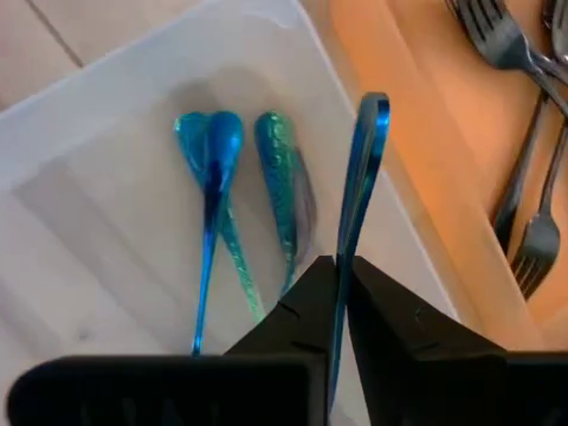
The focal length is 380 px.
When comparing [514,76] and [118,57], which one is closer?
[118,57]

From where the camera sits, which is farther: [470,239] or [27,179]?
[470,239]

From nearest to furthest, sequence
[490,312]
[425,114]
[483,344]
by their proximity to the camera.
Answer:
[483,344] < [425,114] < [490,312]

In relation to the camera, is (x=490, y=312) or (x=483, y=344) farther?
(x=490, y=312)

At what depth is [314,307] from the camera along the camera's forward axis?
0.074 metres

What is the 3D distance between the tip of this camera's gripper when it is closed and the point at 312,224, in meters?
0.091

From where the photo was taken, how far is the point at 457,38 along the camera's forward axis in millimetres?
195

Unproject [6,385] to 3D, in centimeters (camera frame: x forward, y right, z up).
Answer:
(19.5, -13.4, -8.3)

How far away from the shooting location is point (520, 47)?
0.632 ft

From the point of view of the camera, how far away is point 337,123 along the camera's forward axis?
0.196 metres

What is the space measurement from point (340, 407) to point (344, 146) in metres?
0.145

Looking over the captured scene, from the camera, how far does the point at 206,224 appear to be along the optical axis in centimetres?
19.1

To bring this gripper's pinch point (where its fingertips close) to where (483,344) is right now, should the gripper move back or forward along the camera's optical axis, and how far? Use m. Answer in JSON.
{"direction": "back", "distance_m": 0.048}

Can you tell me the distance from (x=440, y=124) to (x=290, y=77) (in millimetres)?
85

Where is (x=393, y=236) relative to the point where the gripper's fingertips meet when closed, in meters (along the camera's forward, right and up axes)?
(0.102, 0.042, 0.005)

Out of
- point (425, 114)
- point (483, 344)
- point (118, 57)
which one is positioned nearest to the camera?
point (483, 344)

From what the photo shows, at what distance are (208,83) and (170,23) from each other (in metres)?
0.031

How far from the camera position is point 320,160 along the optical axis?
7.74 inches

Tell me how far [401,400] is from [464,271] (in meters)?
0.176

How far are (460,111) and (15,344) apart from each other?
25.3cm

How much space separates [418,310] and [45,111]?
182 mm

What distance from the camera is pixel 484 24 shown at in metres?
0.186

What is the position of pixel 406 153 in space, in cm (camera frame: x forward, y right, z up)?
(20.3, 6.6, 3.2)

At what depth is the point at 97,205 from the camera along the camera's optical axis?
18.8 cm

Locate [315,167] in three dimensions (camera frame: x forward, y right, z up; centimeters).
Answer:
(19.6, 1.6, 2.3)

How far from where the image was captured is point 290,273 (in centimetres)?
20.0

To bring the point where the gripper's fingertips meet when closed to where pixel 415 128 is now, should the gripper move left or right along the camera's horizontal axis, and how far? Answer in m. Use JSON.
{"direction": "right", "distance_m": 0.052}
